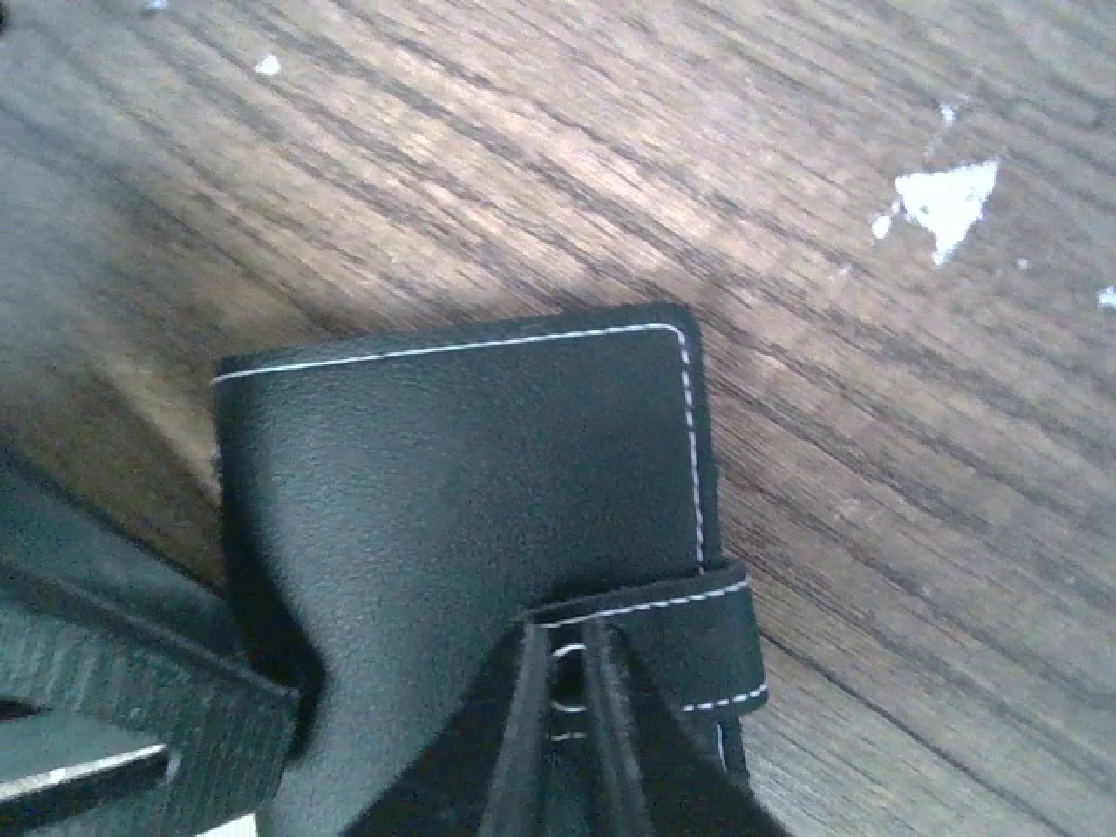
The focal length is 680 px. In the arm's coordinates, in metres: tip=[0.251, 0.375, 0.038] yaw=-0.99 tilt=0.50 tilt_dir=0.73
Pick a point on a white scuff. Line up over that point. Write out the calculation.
White scuff: pixel (944, 201)
Spot straight below the gripper: (565, 664)
Gap right in the image ≈ 0.062 m
Gap up in the image ≈ 0.071 m
Image right, in the arm's axes = (cos(yaw), sin(yaw)) = (cos(-0.99), sin(-0.99)) = (0.549, -0.836)
Image up, in the arm's axes = (-sin(yaw), cos(yaw)) = (0.836, 0.549)
Move = gap right × image right + gap up × image up = 0.062 × (0.549, -0.836) + 0.071 × (0.836, 0.549) = (0.093, -0.013) m
New position = tip + move = (0.251, 0.375) + (0.093, -0.013) = (0.344, 0.362) m
Length of the move = √(0.093² + (-0.013)²) = 0.094 m
Lined up before moving (within 0.02 m)? 0.094 ≥ 0.02, so no
